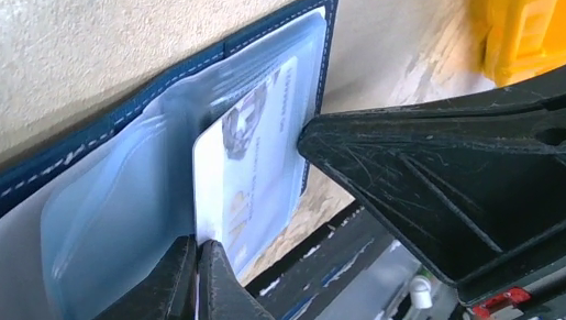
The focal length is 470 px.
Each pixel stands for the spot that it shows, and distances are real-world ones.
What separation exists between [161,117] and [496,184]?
12.0 centimetres

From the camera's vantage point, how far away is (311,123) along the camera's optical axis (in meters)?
0.185

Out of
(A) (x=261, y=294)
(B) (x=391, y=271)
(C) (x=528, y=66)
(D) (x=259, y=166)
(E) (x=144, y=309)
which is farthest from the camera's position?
(B) (x=391, y=271)

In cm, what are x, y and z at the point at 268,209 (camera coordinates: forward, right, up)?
(20.1, -0.7, -2.1)

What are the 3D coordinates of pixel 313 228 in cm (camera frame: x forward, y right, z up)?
(30.4, 1.9, -4.3)

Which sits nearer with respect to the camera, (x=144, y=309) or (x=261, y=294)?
(x=144, y=309)

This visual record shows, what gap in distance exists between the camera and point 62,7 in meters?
0.090

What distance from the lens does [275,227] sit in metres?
0.220

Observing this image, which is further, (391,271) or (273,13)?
(391,271)

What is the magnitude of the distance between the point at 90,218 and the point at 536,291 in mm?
151

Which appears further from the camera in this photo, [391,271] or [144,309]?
[391,271]

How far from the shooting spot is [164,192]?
0.461 ft

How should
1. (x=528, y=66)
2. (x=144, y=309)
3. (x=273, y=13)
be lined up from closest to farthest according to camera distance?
1. (x=144, y=309)
2. (x=273, y=13)
3. (x=528, y=66)

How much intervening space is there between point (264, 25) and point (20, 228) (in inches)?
3.60

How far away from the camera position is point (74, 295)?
126 mm

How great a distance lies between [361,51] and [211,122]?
0.112m

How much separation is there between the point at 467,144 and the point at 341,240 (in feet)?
0.687

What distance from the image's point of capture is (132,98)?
116 mm

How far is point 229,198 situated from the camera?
16.1 cm

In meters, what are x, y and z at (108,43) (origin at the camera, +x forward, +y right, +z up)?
(0.103, -0.040, 0.026)

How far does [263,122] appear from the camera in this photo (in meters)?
0.162

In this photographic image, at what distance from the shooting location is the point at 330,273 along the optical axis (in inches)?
14.74

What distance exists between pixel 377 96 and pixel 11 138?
0.214 meters
